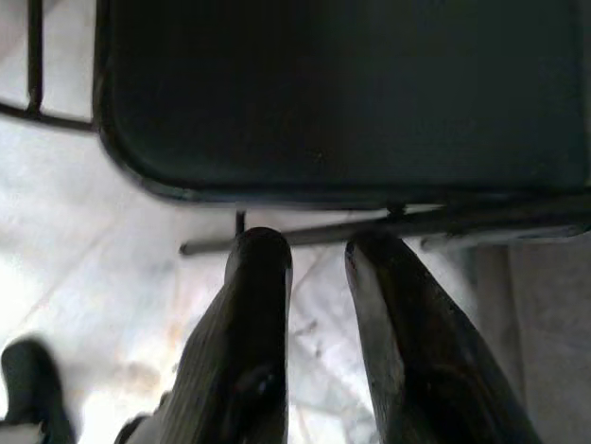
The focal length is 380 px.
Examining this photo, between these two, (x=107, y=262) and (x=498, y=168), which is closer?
(x=498, y=168)

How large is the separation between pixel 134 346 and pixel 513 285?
59.2 cm

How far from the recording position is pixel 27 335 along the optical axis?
600 mm

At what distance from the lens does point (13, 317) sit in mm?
600

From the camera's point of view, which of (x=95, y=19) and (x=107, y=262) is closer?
(x=95, y=19)

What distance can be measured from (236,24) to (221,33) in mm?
13

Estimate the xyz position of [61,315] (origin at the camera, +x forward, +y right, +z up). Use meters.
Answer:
(0.608, -0.376, -0.150)

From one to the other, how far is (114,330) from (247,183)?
19.16 inches

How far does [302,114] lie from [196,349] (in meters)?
0.231

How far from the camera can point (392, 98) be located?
289mm

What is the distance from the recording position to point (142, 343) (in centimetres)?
62.0

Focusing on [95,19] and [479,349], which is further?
[95,19]

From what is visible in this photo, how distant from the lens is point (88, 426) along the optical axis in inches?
23.69

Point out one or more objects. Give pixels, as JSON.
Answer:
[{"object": "black chair", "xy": [343, 91]}]

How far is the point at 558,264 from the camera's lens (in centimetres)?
45.3

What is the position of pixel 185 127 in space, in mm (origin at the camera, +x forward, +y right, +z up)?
(258, -75, 65)

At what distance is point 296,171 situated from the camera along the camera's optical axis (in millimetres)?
267

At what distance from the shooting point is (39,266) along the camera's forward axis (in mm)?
611
